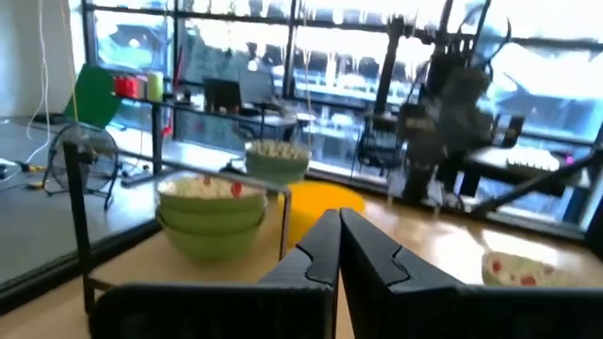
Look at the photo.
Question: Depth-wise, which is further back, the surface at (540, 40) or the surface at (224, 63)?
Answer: the surface at (224, 63)

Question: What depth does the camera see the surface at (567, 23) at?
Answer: 2.41 meters

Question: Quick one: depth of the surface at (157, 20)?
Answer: 3.58 meters

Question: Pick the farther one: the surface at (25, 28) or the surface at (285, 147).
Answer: the surface at (25, 28)

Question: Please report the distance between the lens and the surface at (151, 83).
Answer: 2.27 meters

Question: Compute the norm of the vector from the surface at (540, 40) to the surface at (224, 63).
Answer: 3.07 meters

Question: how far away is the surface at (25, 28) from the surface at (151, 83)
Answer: 2.37 meters

